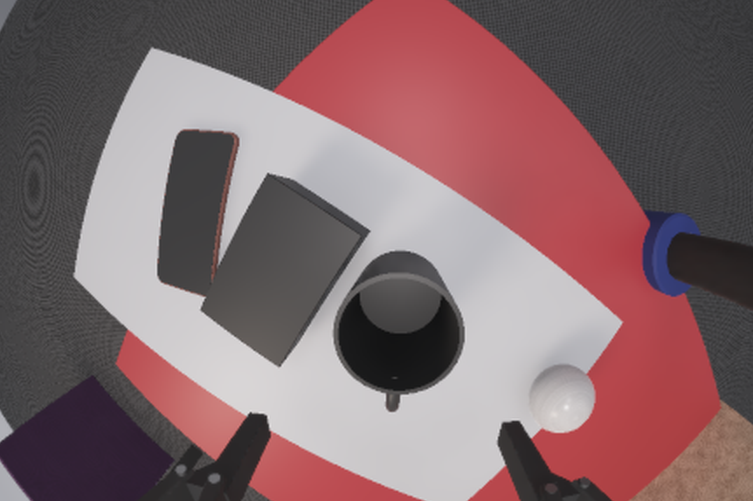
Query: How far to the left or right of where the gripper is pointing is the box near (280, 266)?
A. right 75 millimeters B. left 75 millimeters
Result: B
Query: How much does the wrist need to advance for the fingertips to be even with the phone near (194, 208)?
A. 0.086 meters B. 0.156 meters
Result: B
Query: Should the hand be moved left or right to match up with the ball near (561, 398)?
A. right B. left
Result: A
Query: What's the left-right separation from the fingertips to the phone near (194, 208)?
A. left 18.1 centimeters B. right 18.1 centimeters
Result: A
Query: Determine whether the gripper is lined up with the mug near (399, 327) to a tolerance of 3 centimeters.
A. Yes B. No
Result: A
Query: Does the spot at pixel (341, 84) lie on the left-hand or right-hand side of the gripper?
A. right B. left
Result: B
